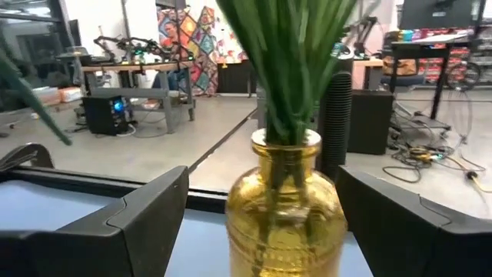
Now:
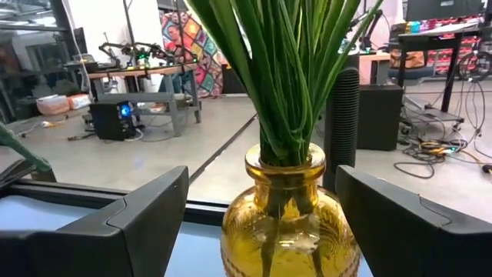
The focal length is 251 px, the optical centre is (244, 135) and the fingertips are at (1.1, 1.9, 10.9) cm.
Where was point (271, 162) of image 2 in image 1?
[273, 141]
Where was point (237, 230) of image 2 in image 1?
[241, 202]
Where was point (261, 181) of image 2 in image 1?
[264, 157]
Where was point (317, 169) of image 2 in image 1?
[312, 149]
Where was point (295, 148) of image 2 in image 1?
[295, 129]
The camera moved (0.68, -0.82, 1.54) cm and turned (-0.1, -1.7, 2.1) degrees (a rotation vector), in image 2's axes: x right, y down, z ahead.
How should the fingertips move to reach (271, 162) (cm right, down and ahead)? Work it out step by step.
In image 1: (273, 141)
Lens distortion: small
Without the rotation = (273, 141) rotated by (0.1, 1.7, -2.1) degrees = (281, 139)
Parallax in y = 139 − 162 = -23 px
Pixels from centre = 139 − 135 = 4 px
Depth = (focal length × move down − pixels from centre × move ahead) ÷ parallax = (251 × (-0.82) − 4 × 1.54) ÷ (-23) = (-205.82 − 6.16) ÷ (-23) = -211.98 ÷ (-23) = 9.2 cm
Right of the camera = (x − centre x) × depth ÷ focal length = (271 − 244) × 9.2 ÷ 251 = 1.0 cm
Down from the camera = (y − centre y) × depth ÷ focal length = (162 − 135) × 9.2 ÷ 251 = 1.0 cm
Offset = (right, down, depth) − fingertips = (1.0, 1.0, 9.2) − (1.1, 1.9, 10.9) = (-0.1, -0.9, -1.7) cm
If I closed now, would that point be between the fingertips? maybe
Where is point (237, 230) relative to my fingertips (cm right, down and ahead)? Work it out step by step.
In image 1: (241, 202)
Lens distortion: small
Without the rotation = (241, 202) rotated by (0.1, 1.7, -2.1) degrees = (251, 201)
Parallax in y = 201 − 230 = -29 px
Pixels from centre = 201 − 135 = 66 px
Depth = (focal length × move down − pixels from centre × move ahead) ÷ parallax = (251 × (-0.82) − 66 × 1.54) ÷ (-29) = (-205.82 − 101.64) ÷ (-29) = -307.46 ÷ (-29) = 10.6 cm
Right of the camera = (x − centre x) × depth ÷ focal length = (237 − 244) × 10.6 ÷ 251 = -0.3 cm
Down from the camera = (y − centre y) × depth ÷ focal length = (230 − 135) × 10.6 ÷ 251 = 4.0 cm
Offset = (right, down, depth) − fingertips = (-0.3, 4.0, 10.6) − (1.1, 1.9, 10.9) = (-1.4, 2.1, -0.3) cm
If I closed now, would that point be between the fingertips? no
